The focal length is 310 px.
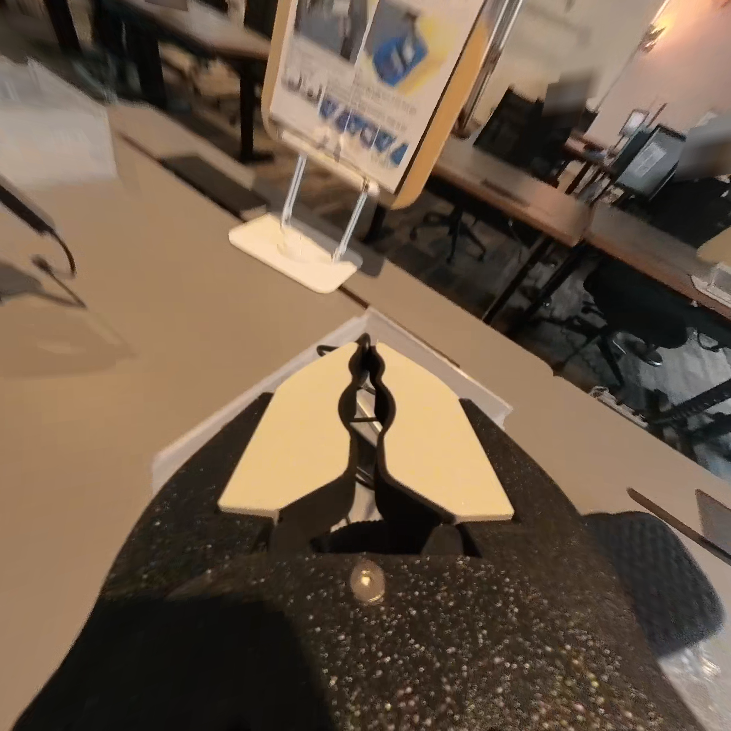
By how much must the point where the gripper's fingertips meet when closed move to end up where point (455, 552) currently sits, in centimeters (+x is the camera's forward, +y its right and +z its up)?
(-8.7, 1.6, -4.3)

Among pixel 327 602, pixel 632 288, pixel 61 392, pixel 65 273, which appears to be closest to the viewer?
pixel 327 602

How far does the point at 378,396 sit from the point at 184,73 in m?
4.806

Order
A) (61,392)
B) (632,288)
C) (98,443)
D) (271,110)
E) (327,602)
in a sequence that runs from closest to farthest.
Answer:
(327,602), (98,443), (61,392), (271,110), (632,288)

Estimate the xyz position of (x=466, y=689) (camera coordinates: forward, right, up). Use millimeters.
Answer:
(40, 13, -42)

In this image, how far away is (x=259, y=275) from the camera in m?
0.531

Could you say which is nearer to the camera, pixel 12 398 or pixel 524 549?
pixel 524 549

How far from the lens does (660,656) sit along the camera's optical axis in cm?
29.8

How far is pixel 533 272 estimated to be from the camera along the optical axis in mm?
2808

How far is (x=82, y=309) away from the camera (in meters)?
0.393

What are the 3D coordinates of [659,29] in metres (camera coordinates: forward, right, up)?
(4.319, 4.142, 4.732)

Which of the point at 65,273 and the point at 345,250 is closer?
the point at 65,273

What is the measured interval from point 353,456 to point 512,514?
37 mm

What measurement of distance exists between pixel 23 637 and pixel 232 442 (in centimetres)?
30.4

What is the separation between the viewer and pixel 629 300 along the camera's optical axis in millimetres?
1711

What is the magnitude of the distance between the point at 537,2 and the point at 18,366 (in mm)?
7824

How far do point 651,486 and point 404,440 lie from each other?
62.4cm

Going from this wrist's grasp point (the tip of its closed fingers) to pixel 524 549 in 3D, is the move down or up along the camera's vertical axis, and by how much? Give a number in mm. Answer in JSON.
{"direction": "down", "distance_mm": 43}

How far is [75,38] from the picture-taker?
113.86 inches

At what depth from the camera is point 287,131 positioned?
52.5 centimetres

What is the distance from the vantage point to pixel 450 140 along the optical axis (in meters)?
1.879

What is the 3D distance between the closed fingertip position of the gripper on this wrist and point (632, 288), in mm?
1740

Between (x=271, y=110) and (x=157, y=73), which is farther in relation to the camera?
(x=157, y=73)

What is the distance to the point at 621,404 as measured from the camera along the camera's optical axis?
1.750m

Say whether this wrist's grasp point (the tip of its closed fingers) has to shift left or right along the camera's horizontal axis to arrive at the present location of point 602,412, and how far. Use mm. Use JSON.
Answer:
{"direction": "right", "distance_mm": 434}

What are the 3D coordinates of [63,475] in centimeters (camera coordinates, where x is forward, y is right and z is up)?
(28.2, -27.7, -10.1)

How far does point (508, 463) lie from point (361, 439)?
318 mm
